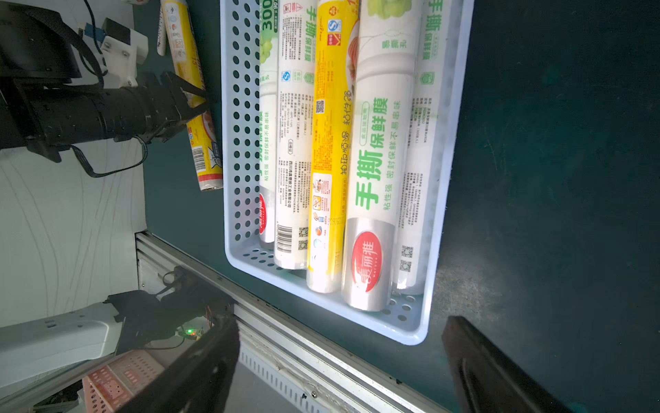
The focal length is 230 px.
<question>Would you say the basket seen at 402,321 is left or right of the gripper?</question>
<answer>right</answer>
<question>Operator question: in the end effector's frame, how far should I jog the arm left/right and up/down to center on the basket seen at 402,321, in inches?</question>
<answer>right: 2.1 / down: 3.7</answer>
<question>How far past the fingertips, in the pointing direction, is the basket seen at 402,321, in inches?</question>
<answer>3.1</answer>
